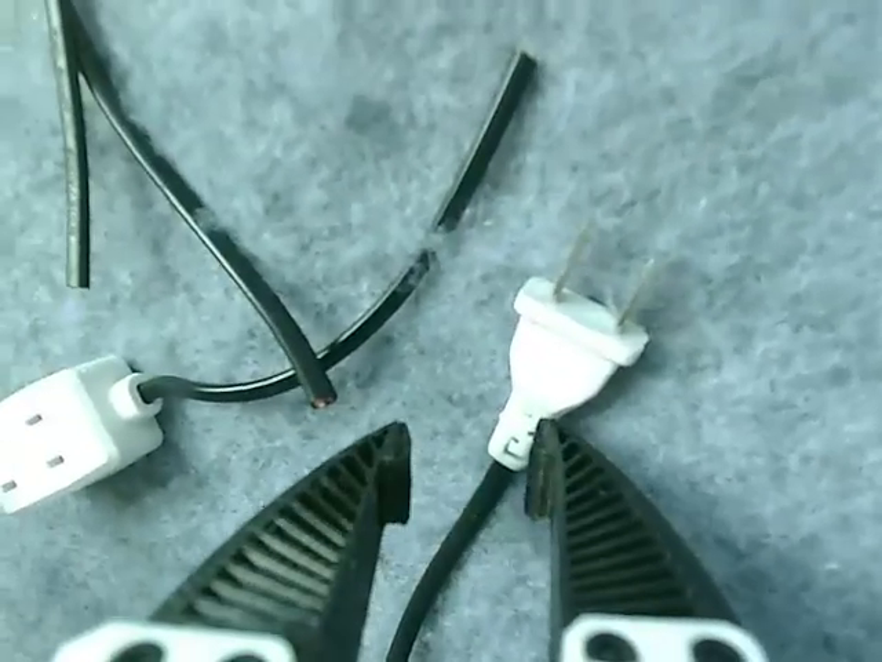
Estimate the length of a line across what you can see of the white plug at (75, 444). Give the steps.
True size ≈ 2.8 cm
Edges: (48, 377), (91, 483)
Size in the image = sqrt((91 - 48)^2 + (483 - 377)^2) = 114 px
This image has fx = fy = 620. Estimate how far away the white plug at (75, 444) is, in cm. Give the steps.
Depth = focal length * true size / size in the image = 620 * 2.8 / 114 = 15.2 cm
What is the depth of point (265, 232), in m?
0.137
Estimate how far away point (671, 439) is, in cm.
11.7
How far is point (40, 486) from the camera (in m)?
0.157
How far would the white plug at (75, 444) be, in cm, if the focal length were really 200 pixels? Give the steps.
Depth = focal length * true size / size in the image = 200 * 2.8 / 114 = 4.9 cm
